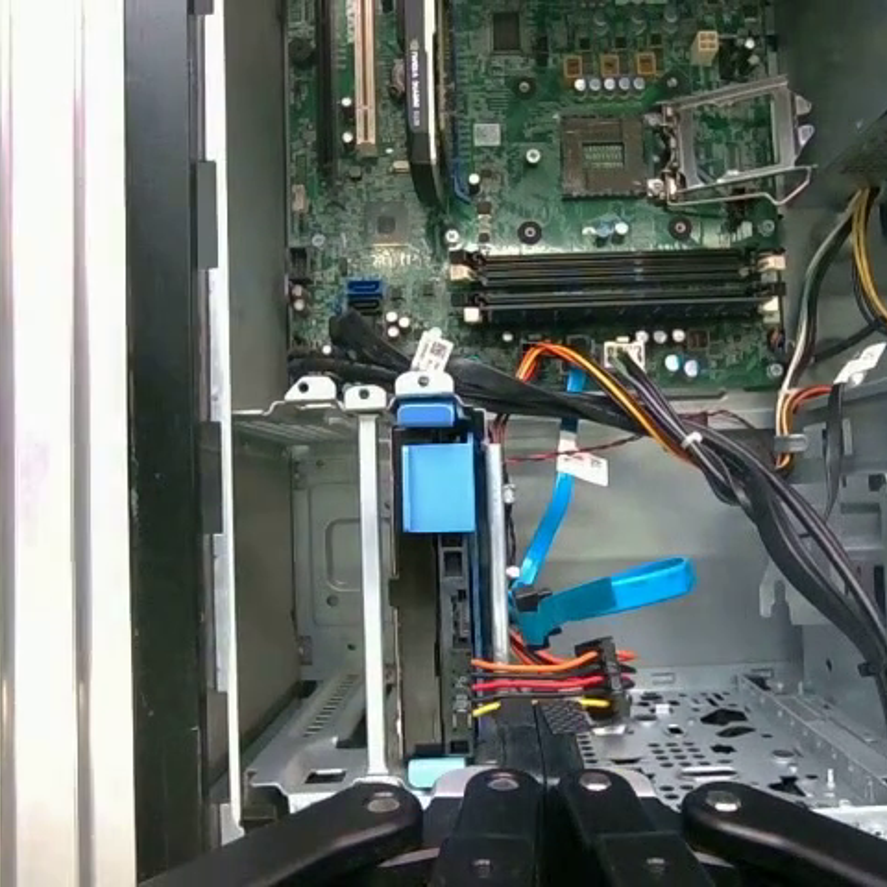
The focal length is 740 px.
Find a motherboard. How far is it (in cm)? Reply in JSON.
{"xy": [520, 174], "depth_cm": 36.6}
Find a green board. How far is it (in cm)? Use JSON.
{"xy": [516, 97], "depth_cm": 36.8}
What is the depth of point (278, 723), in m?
0.291
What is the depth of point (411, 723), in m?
0.219
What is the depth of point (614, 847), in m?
0.093
